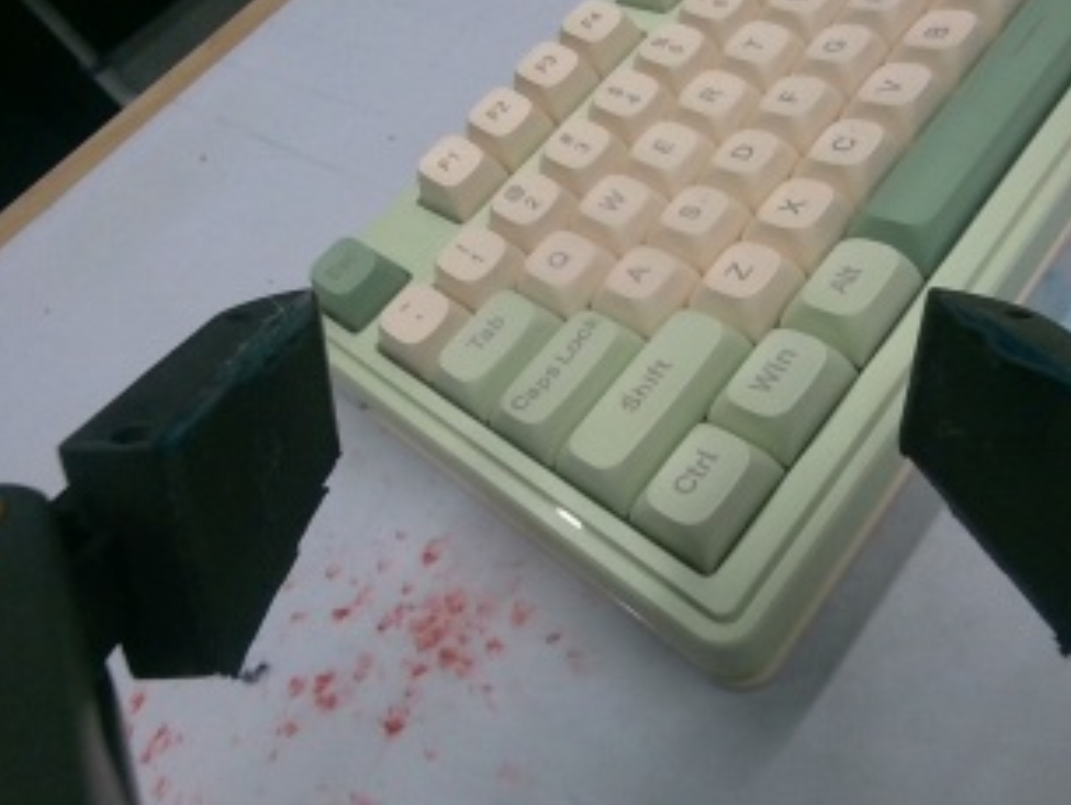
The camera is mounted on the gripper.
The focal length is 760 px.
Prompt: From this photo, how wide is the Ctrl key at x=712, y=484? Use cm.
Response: 1.6

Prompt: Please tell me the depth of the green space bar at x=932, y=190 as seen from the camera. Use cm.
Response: 14.5

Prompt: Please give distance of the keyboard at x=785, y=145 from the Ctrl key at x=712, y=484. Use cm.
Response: 8.2

